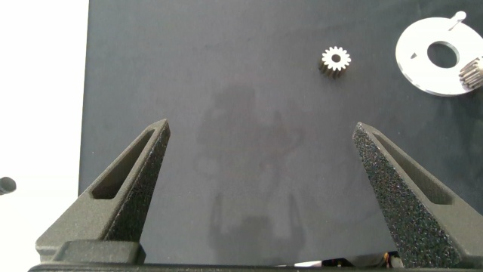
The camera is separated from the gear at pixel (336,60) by 15 in.
